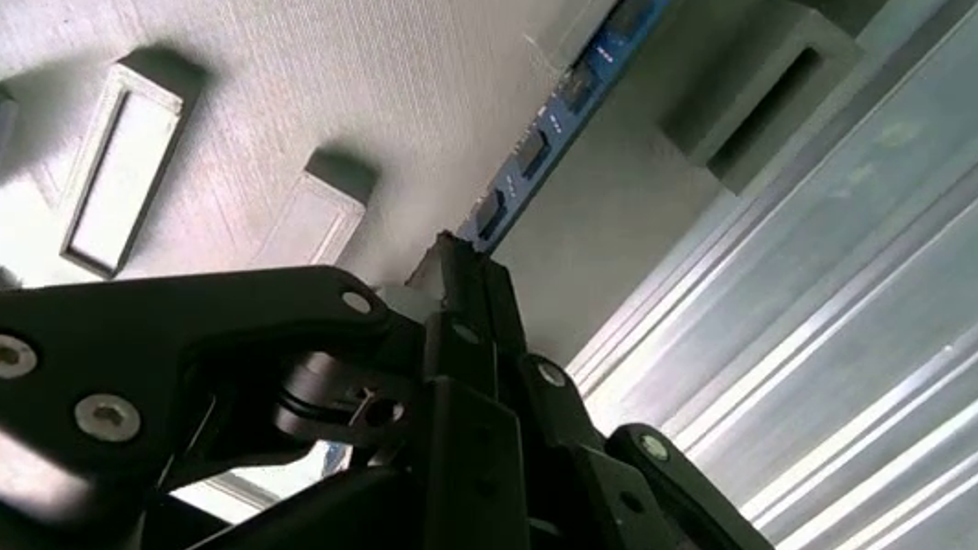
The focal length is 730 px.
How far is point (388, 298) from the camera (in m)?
0.137
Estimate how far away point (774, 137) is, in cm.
14.6
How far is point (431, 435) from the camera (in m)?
0.092
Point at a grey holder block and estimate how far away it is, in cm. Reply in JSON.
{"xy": [151, 87], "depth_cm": 16.0}
